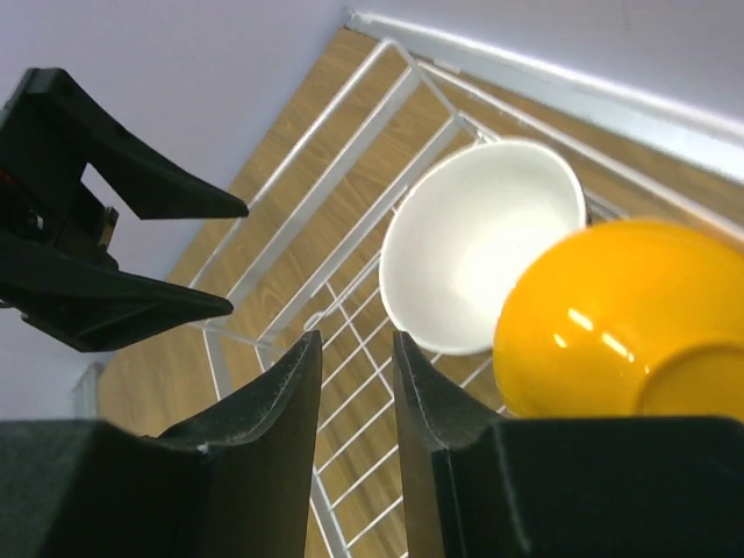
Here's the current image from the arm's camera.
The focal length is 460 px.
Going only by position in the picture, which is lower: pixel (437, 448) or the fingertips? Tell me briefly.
In the picture, pixel (437, 448) appears lower than the fingertips.
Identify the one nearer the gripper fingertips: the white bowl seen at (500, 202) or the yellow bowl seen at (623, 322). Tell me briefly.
Nearer: the yellow bowl
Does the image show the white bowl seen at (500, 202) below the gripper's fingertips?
No
